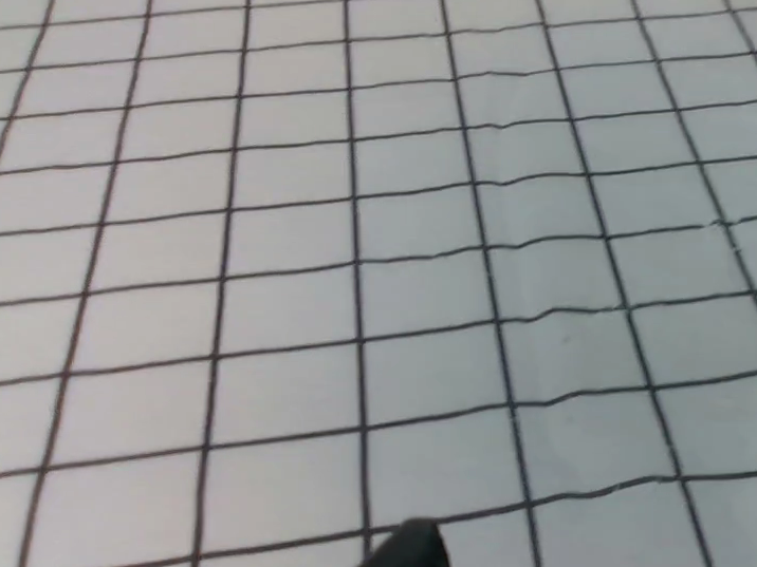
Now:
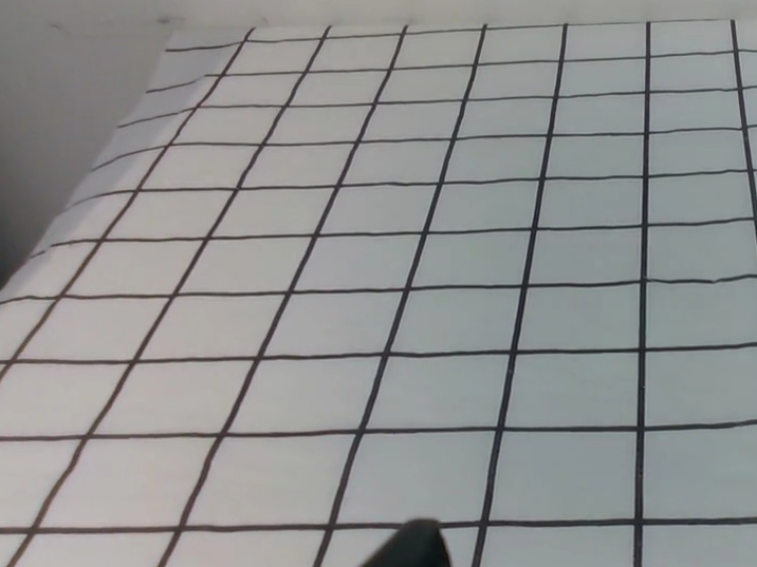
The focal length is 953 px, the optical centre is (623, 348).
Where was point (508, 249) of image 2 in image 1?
[200, 237]
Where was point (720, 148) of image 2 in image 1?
[431, 103]
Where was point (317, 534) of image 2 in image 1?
out of view
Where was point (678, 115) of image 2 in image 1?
[383, 67]
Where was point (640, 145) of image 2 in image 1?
[343, 103]
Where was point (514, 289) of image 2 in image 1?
[211, 284]
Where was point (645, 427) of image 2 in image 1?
[368, 426]
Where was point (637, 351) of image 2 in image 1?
[354, 342]
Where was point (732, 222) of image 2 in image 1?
[448, 188]
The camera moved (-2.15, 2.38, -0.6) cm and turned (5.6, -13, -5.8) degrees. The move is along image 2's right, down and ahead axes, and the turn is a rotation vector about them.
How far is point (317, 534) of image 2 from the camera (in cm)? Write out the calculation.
Same point in image 1: out of view, so can't triangulate
Estimated depth ≈ 27.7 cm
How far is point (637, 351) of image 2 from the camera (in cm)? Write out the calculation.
Same point in image 1: (354, 342)
Lens distortion: small
Corrected for the turn = (354, 342) rotated by (-5.6, 13, 5.8) degrees = (574, 419)
Parallax in y = 419 - 351 = 68 px
Pixels from centre = 419 - 348 = 71 px
Depth = (focal length · move down - pixels from centre · move ahead) / parallax = (953 · 2.38 - 71 · (-0.6)) / 68 = (2268.14 - (-42.6)) / 68 = 2310.74 / 68 = 34.0 cm
